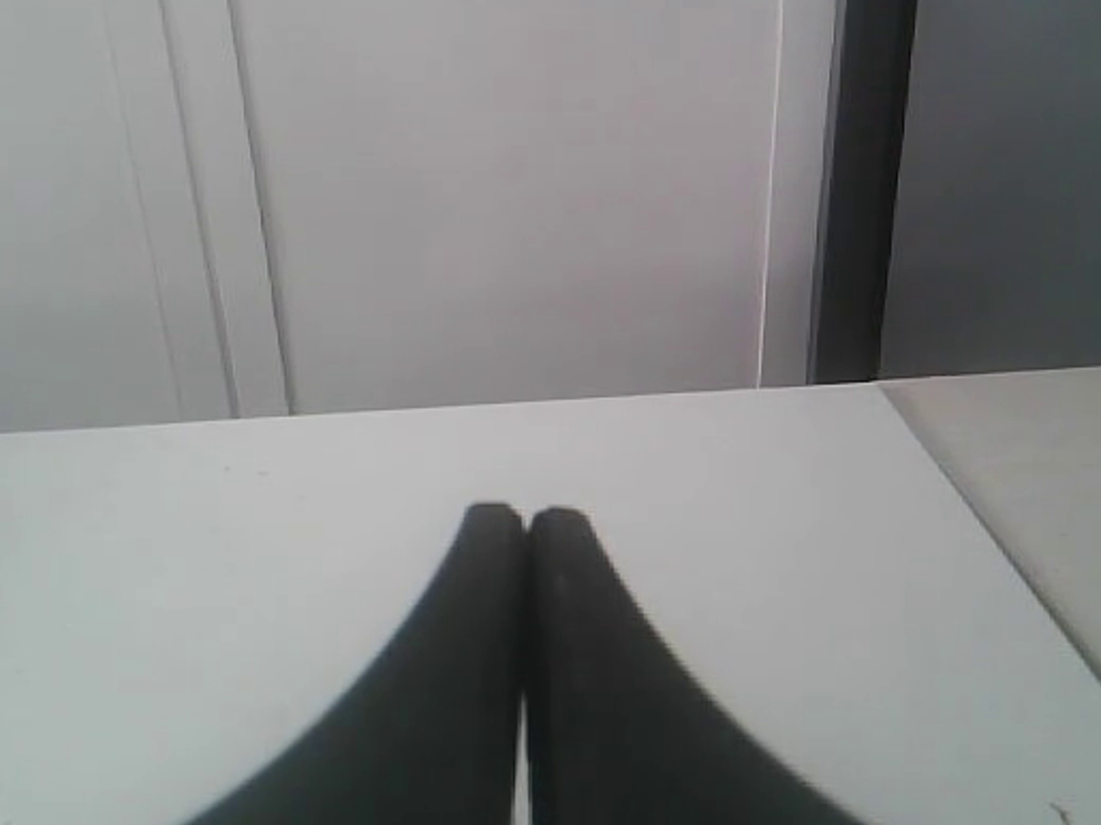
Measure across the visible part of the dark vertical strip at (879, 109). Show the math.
Actual span: about 6.3 cm
Endpoints: (837, 106), (903, 112)
Span in the image = sqrt((903 - 837)^2 + (112 - 106)^2) = 66 px
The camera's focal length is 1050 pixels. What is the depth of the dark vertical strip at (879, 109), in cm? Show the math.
Distance = focal length * actual span / span in the image = 1050 * 6.3 / 66 = 100.2 cm
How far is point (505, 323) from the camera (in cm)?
110.8
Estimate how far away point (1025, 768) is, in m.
0.435
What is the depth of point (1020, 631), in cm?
50.7
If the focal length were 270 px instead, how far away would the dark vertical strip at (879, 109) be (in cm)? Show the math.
Distance = focal length * actual span / span in the image = 270 * 6.3 / 66 = 25.8 cm
